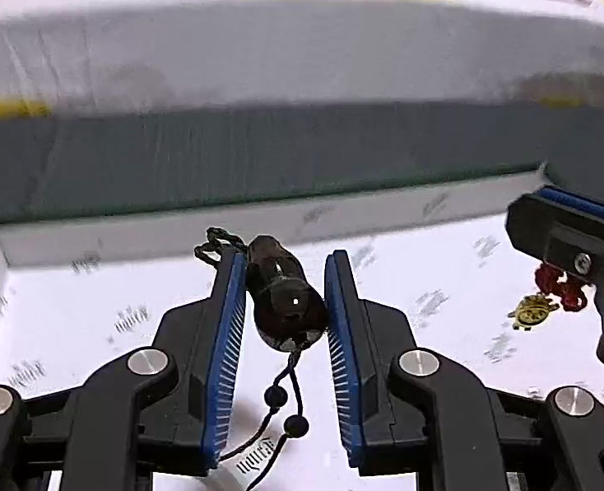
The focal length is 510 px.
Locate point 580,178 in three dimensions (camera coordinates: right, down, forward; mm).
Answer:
(224, -44, 362)

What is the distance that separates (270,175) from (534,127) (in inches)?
10.13

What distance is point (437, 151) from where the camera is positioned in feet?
1.282

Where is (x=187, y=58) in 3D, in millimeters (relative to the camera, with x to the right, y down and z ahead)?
(-103, -164, 424)

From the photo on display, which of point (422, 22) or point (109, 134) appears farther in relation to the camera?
point (422, 22)

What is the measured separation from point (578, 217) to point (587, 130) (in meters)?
0.379

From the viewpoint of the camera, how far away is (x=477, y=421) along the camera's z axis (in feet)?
0.223

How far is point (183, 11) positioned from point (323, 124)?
6.38 inches

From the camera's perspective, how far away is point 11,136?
379mm

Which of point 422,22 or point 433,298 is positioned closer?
point 433,298

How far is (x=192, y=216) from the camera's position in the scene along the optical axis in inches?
10.08

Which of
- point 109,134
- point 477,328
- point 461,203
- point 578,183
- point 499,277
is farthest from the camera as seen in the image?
point 109,134

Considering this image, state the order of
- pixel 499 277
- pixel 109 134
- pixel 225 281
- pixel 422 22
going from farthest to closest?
pixel 422 22
pixel 109 134
pixel 499 277
pixel 225 281

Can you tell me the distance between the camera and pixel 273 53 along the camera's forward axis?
0.430 metres

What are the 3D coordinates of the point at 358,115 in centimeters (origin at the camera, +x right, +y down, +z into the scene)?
(5.0, -11.2, 43.1)

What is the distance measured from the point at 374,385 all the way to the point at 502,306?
0.198 metres

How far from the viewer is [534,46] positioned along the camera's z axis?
18.03 inches

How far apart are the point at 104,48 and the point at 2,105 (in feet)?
0.388

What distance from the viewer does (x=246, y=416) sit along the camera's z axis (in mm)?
204

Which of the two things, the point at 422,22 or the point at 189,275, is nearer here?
the point at 189,275

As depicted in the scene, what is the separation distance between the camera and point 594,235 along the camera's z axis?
0.124 meters

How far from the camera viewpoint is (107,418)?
6.6 cm

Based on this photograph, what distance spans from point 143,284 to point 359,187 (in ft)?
0.411
